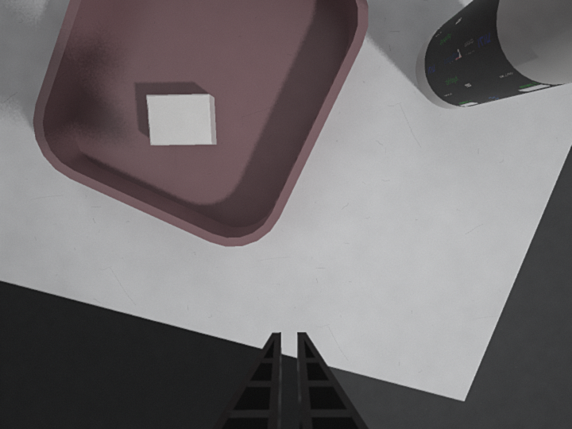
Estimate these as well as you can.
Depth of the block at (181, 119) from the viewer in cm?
21.1 centimetres
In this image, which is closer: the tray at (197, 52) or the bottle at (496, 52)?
the bottle
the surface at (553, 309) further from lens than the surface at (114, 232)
yep
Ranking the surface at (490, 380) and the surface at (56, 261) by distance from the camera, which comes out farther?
the surface at (490, 380)
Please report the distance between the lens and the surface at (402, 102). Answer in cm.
22.7 centimetres
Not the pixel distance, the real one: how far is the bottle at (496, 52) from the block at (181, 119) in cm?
16.1 centimetres
